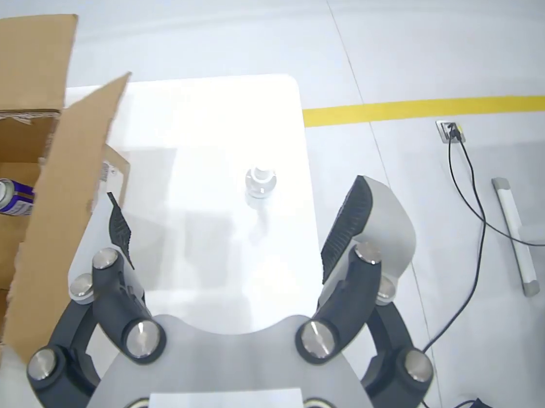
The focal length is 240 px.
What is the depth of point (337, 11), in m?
1.368
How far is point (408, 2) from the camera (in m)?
1.409
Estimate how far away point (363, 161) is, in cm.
98.3
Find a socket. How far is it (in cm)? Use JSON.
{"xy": [442, 125], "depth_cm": 106.2}
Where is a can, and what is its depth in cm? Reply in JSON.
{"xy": [6, 196], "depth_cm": 28.6}
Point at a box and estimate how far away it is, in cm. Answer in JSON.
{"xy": [1, 73], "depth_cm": 25.8}
